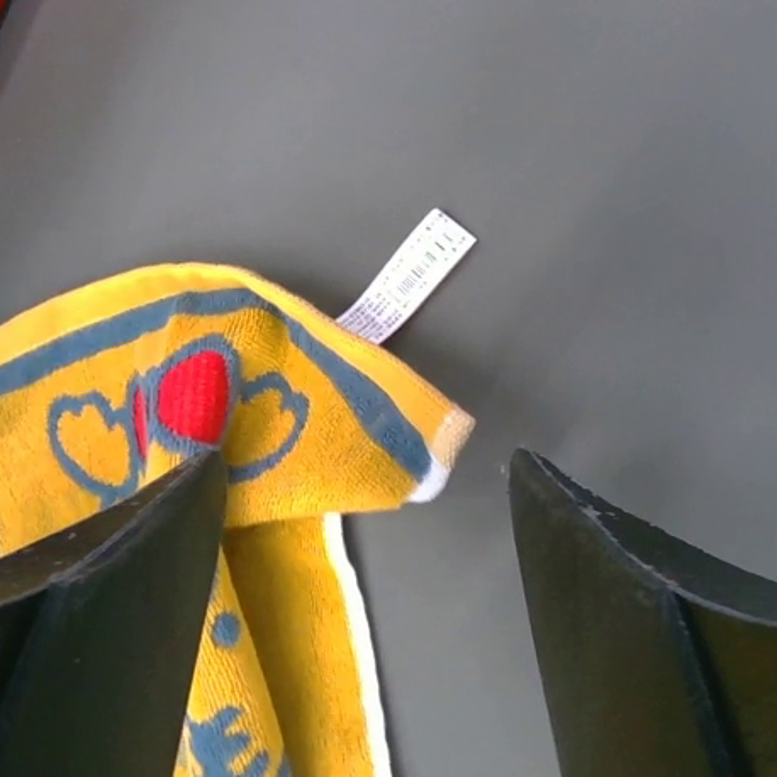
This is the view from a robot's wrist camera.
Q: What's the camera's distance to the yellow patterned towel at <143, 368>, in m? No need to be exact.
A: The depth is 0.22 metres.
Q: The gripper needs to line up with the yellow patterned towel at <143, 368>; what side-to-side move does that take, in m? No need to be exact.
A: It's 0.08 metres left.
